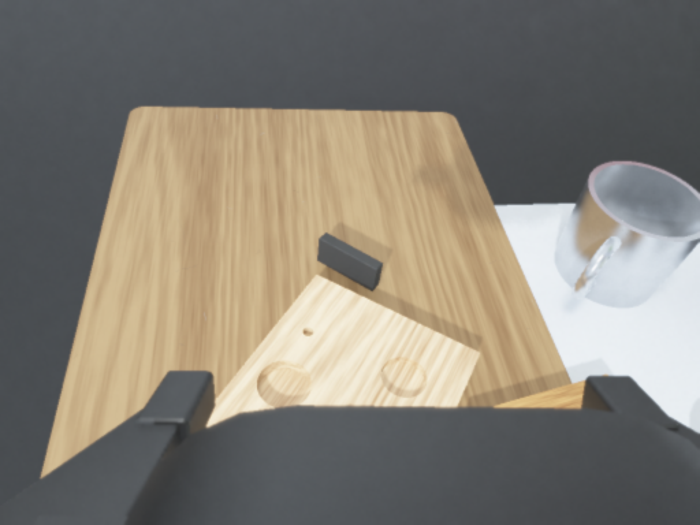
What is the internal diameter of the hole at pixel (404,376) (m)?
0.032

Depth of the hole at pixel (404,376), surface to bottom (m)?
0.007

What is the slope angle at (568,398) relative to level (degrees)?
0

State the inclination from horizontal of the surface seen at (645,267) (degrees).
88

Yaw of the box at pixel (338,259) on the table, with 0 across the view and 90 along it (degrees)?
33

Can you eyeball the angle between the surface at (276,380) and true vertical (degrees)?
90

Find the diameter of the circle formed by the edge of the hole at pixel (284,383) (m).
0.037

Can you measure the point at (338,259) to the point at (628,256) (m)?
0.227

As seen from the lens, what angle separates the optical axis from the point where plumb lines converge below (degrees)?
43

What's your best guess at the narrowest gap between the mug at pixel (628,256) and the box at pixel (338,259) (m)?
0.150

